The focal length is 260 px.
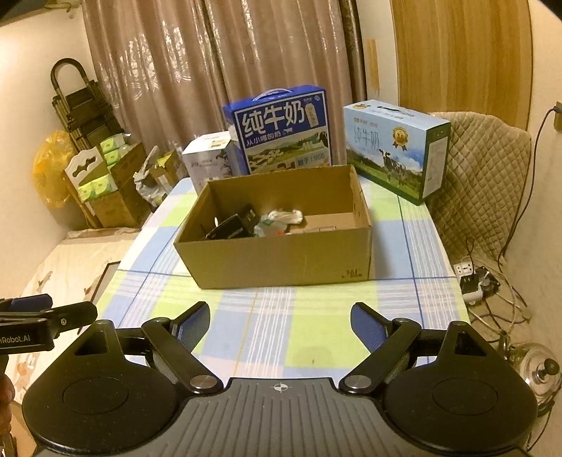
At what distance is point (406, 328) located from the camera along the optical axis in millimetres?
82

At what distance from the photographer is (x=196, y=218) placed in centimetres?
51.7

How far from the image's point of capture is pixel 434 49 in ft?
1.581

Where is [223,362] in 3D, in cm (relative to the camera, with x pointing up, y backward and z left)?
(-19.3, -39.0, 9.3)

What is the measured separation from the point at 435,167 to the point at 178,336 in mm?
650

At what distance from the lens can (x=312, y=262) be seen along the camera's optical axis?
0.435 meters

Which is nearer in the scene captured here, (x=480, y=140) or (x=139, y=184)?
(x=480, y=140)

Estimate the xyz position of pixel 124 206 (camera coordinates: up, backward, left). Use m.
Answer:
(0.200, -1.221, 0.838)

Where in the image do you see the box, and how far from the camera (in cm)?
[281, 253], 42.5 cm

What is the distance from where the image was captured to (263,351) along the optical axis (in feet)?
1.306

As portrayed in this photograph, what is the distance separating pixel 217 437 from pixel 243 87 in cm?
172.1

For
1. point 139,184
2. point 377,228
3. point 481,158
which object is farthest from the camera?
point 139,184

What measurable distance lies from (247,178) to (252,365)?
1.271 ft

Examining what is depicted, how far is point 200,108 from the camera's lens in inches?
61.06

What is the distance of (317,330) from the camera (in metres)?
0.410

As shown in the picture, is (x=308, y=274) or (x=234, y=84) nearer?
(x=308, y=274)

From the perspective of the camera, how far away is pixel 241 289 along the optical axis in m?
0.504

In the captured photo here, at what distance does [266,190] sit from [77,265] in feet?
4.094
